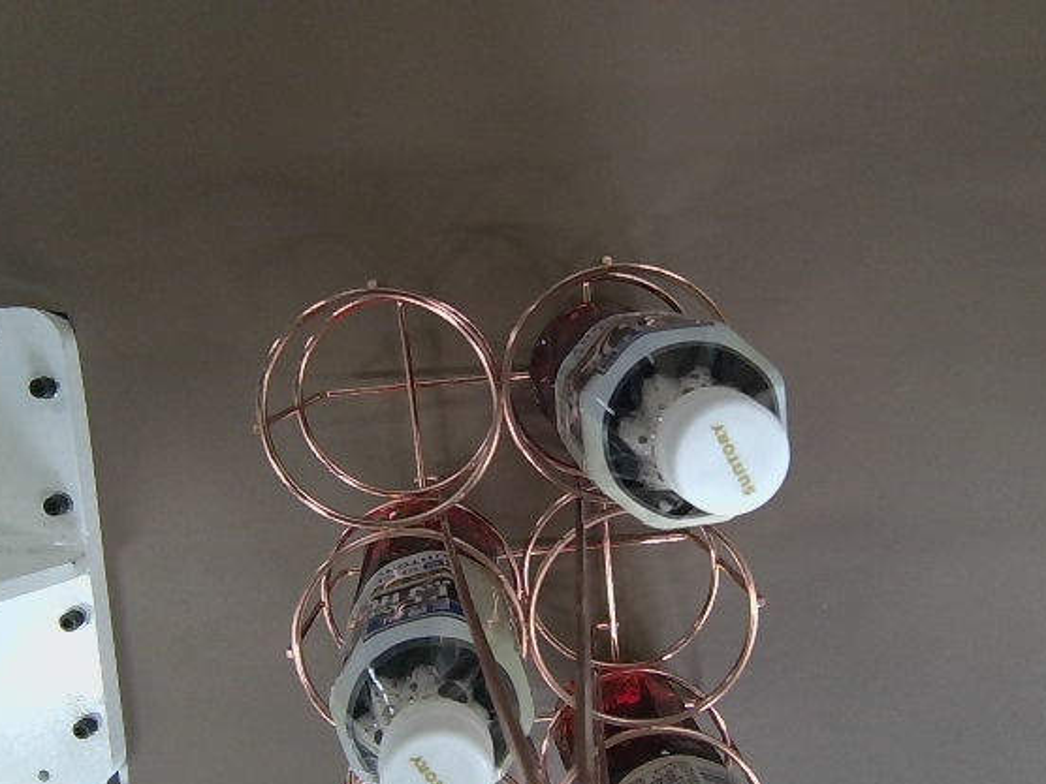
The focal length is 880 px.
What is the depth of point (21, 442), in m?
0.451
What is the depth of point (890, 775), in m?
0.454
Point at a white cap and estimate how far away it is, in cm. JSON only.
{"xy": [439, 775], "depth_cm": 23.8}
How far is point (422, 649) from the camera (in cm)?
28.2
